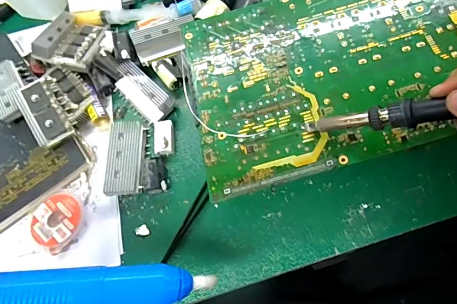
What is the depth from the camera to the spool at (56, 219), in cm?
31.5
